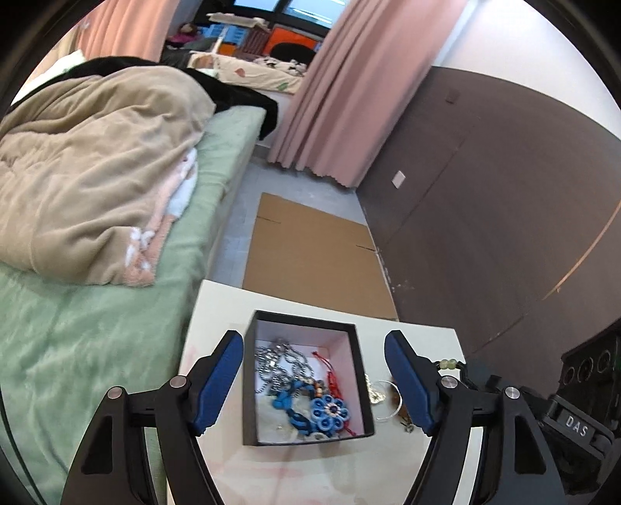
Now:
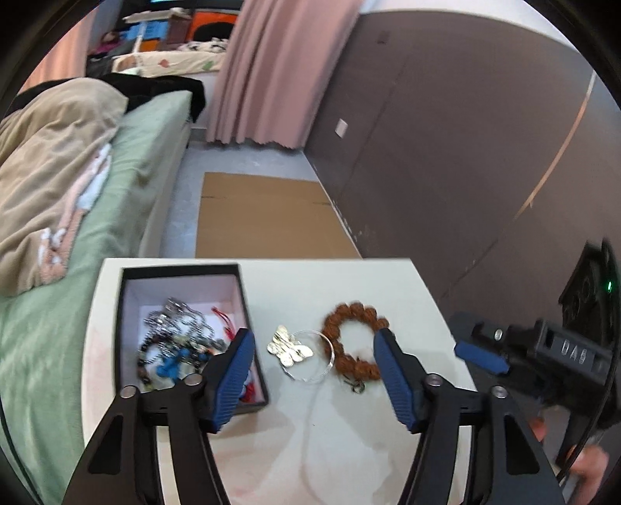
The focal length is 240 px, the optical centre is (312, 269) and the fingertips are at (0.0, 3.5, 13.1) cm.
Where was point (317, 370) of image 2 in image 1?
[385, 412]
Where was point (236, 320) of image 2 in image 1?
[341, 368]
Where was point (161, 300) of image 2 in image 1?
[271, 338]
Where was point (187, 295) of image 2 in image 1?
[295, 338]
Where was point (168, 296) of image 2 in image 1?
[278, 336]
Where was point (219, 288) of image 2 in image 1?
[325, 337]
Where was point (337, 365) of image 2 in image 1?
[400, 410]
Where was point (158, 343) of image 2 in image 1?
[268, 377]
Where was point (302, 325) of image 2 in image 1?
[377, 375]
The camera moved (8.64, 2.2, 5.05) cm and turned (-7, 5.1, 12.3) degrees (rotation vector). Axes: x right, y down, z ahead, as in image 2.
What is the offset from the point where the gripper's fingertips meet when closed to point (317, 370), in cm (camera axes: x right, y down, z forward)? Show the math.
In image 1: (385, 412)
Lens distortion: too large to triangulate
Depth ≈ 20.5 cm
Right of the camera ≈ 0.5 cm
Down from the camera ≈ 9.2 cm
From the fingertips = (right, down, depth) - fingertips = (0.5, 9.2, 20.5) - (0.0, 3.5, 13.1) = (0.5, 5.7, 7.4) cm
Between the fingers? no
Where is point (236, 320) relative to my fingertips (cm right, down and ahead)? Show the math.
In image 1: (341, 368)
Lens distortion: small
Corrected for the turn = (341, 368) rotated by (7, -5.1, -12.3) degrees = (335, 329)
Shift in x = 335 - 236 = 99 px
Pixels from centre = 335 - 312 = 23 px
Depth = (focal length × move right - pixels from centre × move ahead) / shift = (240 × 8.64 - 23 × 5.05) / 99 = (2073.6 - 116.15) / 99 = 1957.45 / 99 = 19.8 cm
Right of the camera ≈ -6.6 cm
Down from the camera ≈ 4.4 cm
From the fingertips = (right, down, depth) - fingertips = (-6.6, 4.4, 19.8) - (0.0, 3.5, 13.1) = (-6.6, 0.9, 6.7) cm
Between the fingers? no
